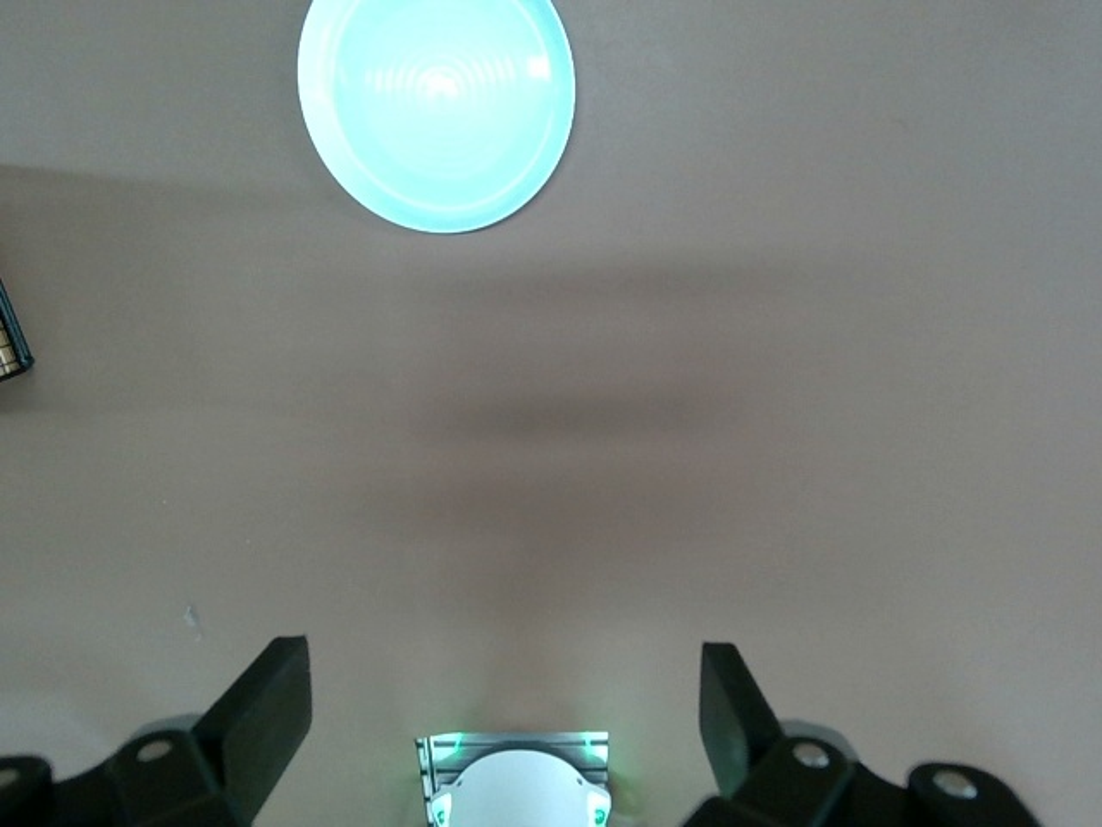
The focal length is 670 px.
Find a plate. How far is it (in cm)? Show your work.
Position in the image: (438, 102)
Edge pixels: (303, 116), (572, 116)
Apparent size = 572 - 303 = 269 px
Real size ~ 18.3 cm
Depth = focal length * real size / apparent size = 670 * 18.3 / 269 = 45.6 cm
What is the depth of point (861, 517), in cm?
58.7
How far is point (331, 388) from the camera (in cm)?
54.2
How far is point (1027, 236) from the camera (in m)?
0.50
